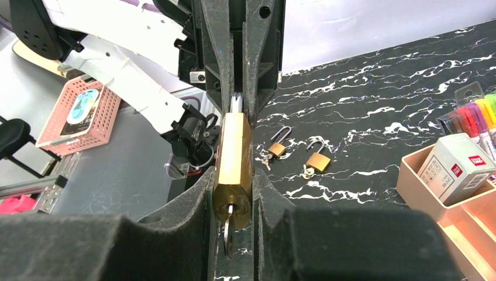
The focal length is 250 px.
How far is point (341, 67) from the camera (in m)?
0.645
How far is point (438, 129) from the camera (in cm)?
45.7
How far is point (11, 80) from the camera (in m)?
1.897
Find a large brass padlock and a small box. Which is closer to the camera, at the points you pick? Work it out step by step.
Large brass padlock: at (319, 161), depth: about 48.6 cm
Small box: at (458, 167), depth: about 28.9 cm
Compare the depths: 28.9 < 48.6
Closer to the camera: small box
